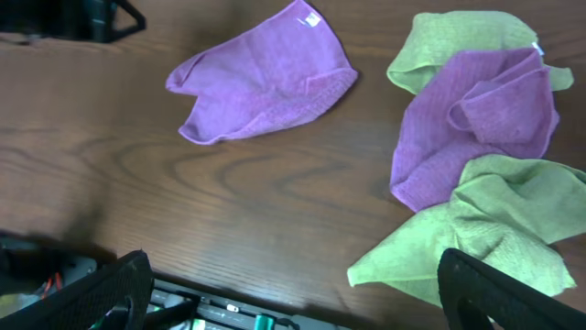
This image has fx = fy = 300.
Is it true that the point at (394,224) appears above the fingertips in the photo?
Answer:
yes
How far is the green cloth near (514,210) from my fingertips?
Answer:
34.5 cm
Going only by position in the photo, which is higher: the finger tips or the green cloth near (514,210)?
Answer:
the green cloth near (514,210)
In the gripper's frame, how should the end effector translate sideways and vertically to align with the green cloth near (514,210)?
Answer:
right 25.0 cm / down 11.4 cm
